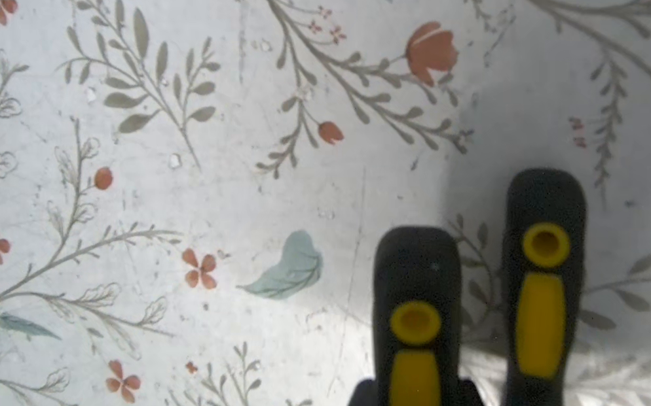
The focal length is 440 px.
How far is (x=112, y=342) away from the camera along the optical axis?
6.51 inches

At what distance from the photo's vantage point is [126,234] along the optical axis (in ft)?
0.49

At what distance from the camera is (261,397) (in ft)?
0.47

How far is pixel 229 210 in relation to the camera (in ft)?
0.42

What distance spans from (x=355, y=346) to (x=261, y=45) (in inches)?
2.98

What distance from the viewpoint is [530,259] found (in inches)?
3.07

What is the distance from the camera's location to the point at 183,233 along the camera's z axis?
0.14 m

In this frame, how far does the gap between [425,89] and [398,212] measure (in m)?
0.03

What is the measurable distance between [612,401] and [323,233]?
78mm

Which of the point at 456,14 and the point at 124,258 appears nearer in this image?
the point at 456,14

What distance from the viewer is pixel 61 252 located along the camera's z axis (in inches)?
6.49

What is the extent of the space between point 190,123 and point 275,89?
0.03 metres

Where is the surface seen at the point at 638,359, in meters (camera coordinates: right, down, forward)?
(0.068, 0.032, 0.088)

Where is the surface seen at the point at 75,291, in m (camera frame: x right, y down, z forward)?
(-0.078, 0.025, 0.167)

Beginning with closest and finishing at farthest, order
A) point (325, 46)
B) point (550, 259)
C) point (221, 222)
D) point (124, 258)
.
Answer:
point (550, 259) → point (325, 46) → point (221, 222) → point (124, 258)

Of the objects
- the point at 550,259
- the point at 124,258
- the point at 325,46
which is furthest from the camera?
the point at 124,258

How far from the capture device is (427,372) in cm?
7.5

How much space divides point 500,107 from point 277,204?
0.06m

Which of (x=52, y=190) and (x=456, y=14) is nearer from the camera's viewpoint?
(x=456, y=14)

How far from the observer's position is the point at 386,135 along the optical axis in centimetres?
10.1

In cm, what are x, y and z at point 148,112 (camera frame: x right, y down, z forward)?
(-4.7, -2.4, 13.3)

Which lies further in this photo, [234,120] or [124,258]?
[124,258]

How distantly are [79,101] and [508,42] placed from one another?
4.82 inches
